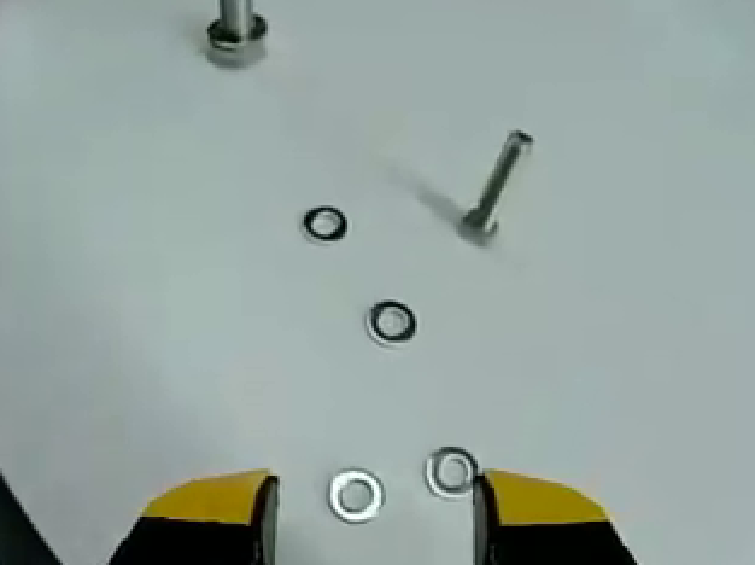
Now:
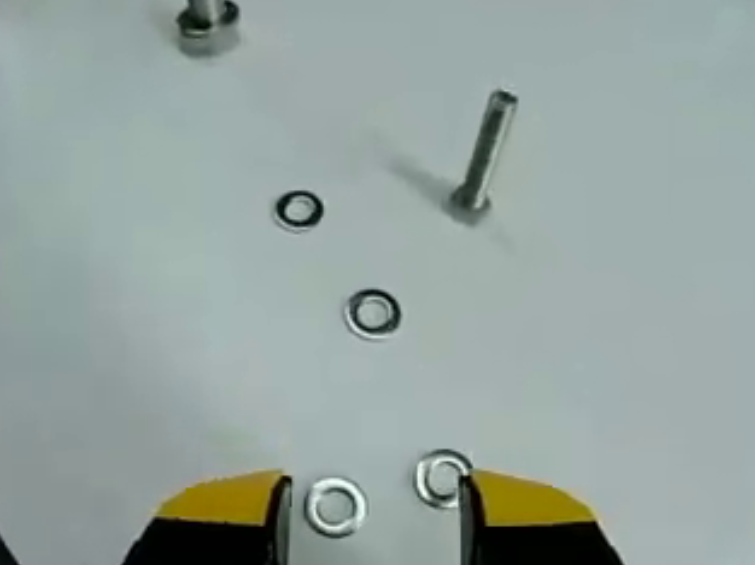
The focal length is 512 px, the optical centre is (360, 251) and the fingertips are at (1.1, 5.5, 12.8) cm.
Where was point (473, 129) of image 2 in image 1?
[489, 161]
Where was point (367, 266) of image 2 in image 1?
[386, 280]
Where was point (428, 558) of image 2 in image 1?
[440, 549]
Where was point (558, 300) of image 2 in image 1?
[558, 318]
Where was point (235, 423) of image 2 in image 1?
[255, 422]
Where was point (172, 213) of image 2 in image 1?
[201, 221]
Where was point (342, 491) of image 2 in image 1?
[362, 482]
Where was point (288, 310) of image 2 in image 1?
[310, 319]
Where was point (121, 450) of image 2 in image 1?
[149, 440]
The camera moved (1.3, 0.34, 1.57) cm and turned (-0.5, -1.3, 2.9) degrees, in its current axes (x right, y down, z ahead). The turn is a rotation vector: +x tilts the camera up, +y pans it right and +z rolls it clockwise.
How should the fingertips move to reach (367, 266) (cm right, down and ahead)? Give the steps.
Match in image 1: (386, 280)
Lens distortion: small
With the camera's turn undone = (386, 280) rotated by (0.5, 1.3, -2.9) degrees = (399, 274)
Shift in x = 399 - 367 = 32 px
Pixels from centre = 399 - 360 = 39 px
Depth = (focal length * move right - pixels from centre * move ahead) / shift = (512 * 1.3 - 39 * 1.57) / 32 = (665.6 - 61.23) / 32 = 604.37 / 32 = 18.9 cm
Right of the camera = (x - centre x) * depth / focal length = (367 - 360) * 18.9 / 512 = 0.3 cm
Down from the camera = (y - centre y) * depth / focal length = (266 - 251) * 18.9 / 512 = 0.6 cm
Offset = (right, down, depth) - fingertips = (0.3, 0.6, 18.9) - (1.1, 5.5, 12.8) = (-0.8, -4.9, 6.1) cm
Between the fingers? no
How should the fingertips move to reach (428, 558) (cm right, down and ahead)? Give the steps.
Match in image 1: (440, 549)
Lens distortion: too large to triangulate
Depth ≈ 13.4 cm
Right of the camera ≈ 2.0 cm
Down from the camera ≈ 9.3 cm
Offset = (right, down, depth) - fingertips = (2.0, 9.3, 13.4) - (1.1, 5.5, 12.8) = (0.9, 3.8, 0.6) cm
Between the fingers? no
